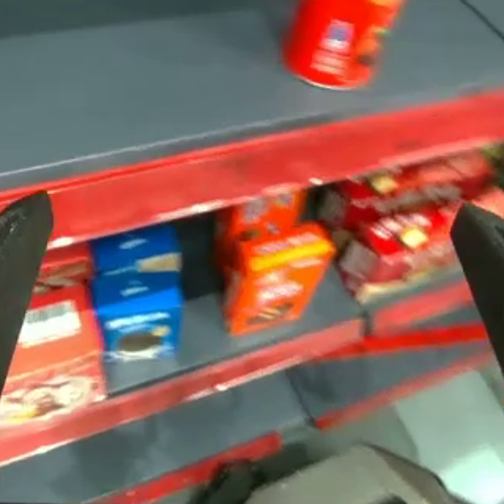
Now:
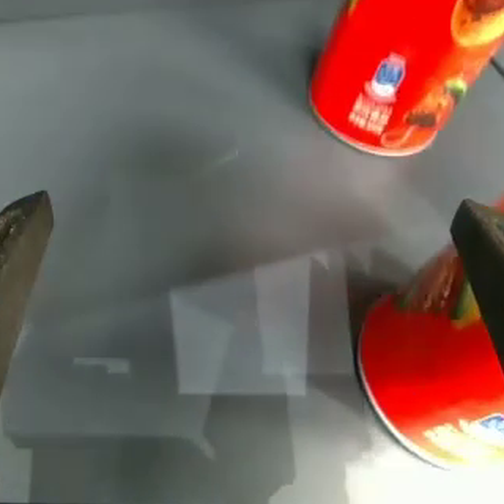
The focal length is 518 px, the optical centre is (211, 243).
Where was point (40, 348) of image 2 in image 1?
[155, 30]
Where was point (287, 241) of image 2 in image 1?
[270, 2]
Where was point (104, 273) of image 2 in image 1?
[181, 9]
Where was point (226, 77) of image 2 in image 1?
out of view
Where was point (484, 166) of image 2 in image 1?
out of view
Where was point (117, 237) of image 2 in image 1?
out of view
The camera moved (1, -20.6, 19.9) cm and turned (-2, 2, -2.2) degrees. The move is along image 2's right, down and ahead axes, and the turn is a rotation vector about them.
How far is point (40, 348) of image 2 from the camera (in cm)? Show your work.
In image 1: (155, 30)
Lens distortion: small
Without the rotation = (155, 30) rotated by (2, -2, 2.2) degrees = (144, 5)
Disparity in y = 5 - 348 = -343 px
Pixels from centre = 5 - 243 = -238 px
Depth = (focal length * move down - pixels from centre * move ahead) / disparity = (518 * (-20.6) - (-238) * 19.9) / (-343) = (-10670.8 - (-4736.2)) / (-343) = -5934.6 / (-343) = 17.3 cm
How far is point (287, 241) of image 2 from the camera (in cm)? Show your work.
In image 1: (270, 2)
Lens distortion: small
Without the rotation = (270, 2) rotated by (2, -2, 2.2) degrees = (262, -17)
Disparity in y = -17 - 241 = -258 px
Pixels from centre = -17 - 243 = -260 px
Depth = (focal length * move down - pixels from centre * move ahead) / disparity = (518 * (-20.6) - (-260) * 19.9) / (-258) = (-10670.8 - (-5174)) / (-258) = -5496.8 / (-258) = 21.3 cm
